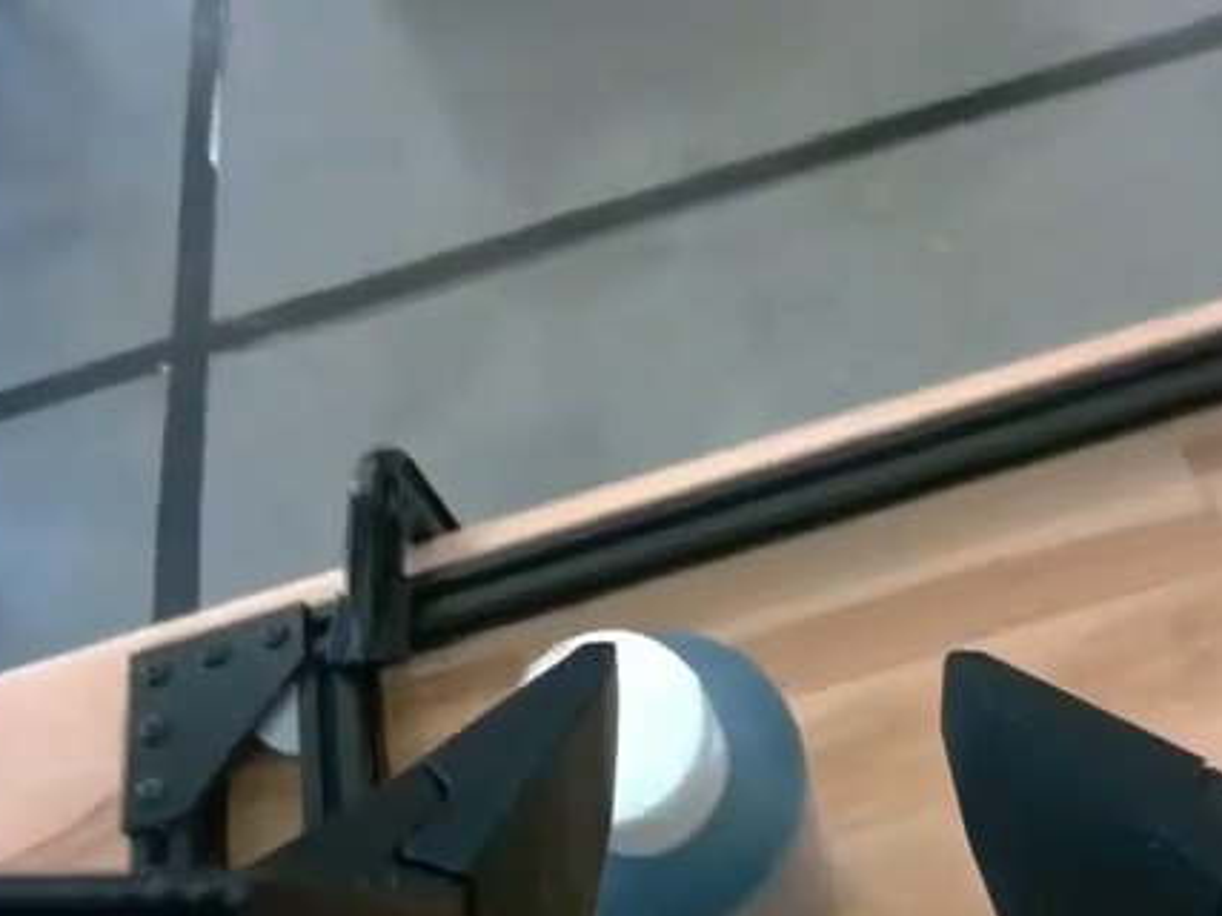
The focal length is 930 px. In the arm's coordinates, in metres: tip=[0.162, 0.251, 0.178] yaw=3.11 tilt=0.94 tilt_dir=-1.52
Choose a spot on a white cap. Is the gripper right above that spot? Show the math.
White cap: at (673, 748)
Going straight down, the gripper lands at: (796, 816)
Offset right in the picture: about -0.015 m
Offset up in the picture: about -0.001 m
Picture right, in the arm's axes = (cos(yaw), sin(yaw)) = (cos(3.11), sin(3.11)) = (-1.000, 0.032)
Picture up, in the arm's axes = (-sin(yaw), cos(yaw)) = (-0.032, -1.000)
Move = offset right * picture right + offset up * picture up = -0.015 * (-1.000, 0.032) + (-0.001) * (-0.032, -1.000) = (0.015, 0.001) m
New position = tip + move = (0.162, 0.251) + (0.015, 0.001) = (0.177, 0.252) m
Length of the move = sqrt(0.015^2 + 0.001^2) = 0.015 m
Lined up (within 0.02 m)? 0.015 < 0.02, so yes
